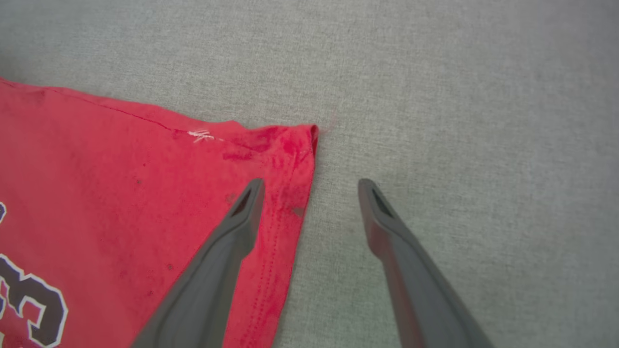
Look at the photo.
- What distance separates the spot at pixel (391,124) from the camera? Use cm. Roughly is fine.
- 15 cm
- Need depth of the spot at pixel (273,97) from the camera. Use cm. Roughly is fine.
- 17 cm
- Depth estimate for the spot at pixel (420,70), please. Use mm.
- 164 mm
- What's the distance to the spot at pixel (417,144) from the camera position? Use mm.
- 151 mm
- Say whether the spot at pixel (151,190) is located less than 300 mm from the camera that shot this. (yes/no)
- yes
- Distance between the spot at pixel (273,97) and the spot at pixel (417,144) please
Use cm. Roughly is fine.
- 10 cm
